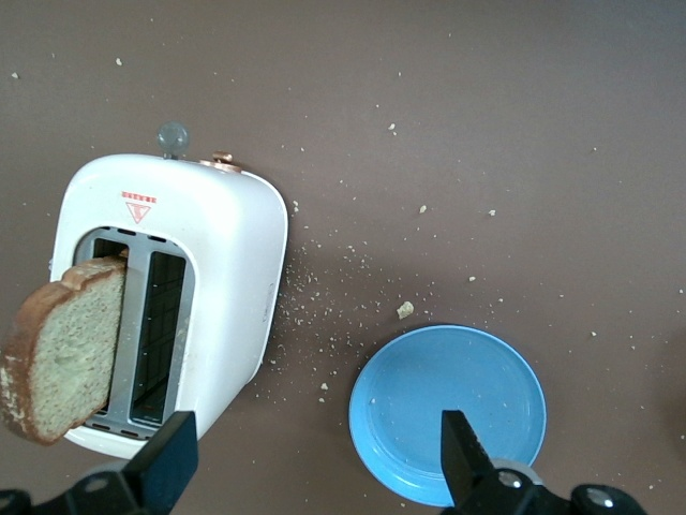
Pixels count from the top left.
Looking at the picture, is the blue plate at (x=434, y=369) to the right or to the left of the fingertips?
Right.
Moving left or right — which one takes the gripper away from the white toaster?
Right.
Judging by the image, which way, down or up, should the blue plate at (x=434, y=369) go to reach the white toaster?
Up.
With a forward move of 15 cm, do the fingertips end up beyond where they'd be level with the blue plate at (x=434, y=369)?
No.
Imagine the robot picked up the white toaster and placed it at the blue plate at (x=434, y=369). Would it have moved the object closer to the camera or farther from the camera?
Farther.
